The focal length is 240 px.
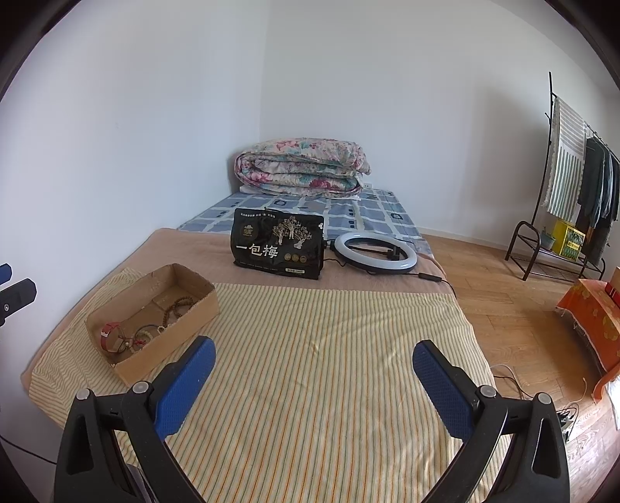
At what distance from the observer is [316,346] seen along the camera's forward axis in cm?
40.0

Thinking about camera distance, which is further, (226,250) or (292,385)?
(226,250)

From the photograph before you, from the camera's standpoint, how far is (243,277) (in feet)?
1.872

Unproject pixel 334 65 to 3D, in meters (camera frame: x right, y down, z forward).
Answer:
(0.163, -1.425, 1.210)

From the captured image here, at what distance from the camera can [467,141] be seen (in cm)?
132.2

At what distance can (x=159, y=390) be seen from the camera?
0.209ft

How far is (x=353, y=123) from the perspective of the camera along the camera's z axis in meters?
1.429

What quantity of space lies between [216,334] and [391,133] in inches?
65.43

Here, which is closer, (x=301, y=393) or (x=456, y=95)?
(x=301, y=393)

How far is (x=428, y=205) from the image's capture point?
5.423 feet

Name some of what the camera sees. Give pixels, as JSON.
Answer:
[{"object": "cardboard box", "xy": [186, 313]}]

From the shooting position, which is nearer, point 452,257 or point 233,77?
point 233,77

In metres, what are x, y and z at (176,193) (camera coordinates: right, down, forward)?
(-0.554, -0.314, 0.836)

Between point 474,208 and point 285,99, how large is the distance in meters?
1.689

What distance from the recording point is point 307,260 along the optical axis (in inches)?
22.05

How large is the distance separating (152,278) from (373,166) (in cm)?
158.2

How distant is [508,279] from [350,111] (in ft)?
5.317

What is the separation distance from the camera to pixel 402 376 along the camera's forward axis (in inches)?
13.73
